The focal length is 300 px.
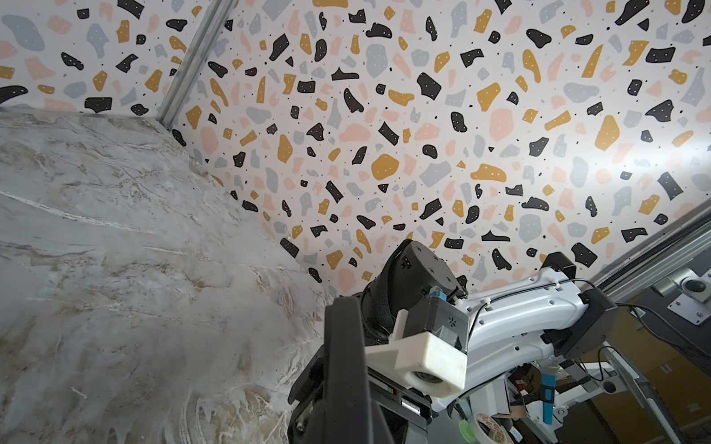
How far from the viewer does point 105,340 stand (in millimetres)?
334

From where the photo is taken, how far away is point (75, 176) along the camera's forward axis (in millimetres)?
460

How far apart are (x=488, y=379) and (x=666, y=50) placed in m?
0.683

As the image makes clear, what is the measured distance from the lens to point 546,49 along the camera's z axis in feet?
2.176

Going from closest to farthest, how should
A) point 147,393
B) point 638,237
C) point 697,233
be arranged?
point 147,393
point 697,233
point 638,237

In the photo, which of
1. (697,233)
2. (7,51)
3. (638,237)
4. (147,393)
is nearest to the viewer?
(147,393)

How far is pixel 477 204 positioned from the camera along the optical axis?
73.4 cm

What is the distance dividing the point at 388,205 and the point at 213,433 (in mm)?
563

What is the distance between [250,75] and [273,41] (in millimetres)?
89

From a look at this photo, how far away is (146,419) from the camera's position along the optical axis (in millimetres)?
310

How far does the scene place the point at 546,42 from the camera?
0.661m

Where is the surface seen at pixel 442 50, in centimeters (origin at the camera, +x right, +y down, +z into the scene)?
(18.2, -33.8, 68.6)

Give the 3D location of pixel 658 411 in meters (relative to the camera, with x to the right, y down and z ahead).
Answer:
(0.572, 0.336, 0.571)

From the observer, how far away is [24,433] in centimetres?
24.1

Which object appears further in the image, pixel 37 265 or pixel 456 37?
pixel 456 37

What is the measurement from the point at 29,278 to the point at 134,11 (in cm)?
47.7

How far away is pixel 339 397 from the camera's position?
0.213 ft

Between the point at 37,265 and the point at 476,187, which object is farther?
the point at 476,187

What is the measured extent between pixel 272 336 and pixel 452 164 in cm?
52.8

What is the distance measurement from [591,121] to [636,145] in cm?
10.0

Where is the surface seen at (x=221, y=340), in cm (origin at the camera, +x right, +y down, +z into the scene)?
(-20.7, 17.1, 44.4)

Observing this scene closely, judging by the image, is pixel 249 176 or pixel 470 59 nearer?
pixel 470 59

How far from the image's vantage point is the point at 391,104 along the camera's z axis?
720 mm
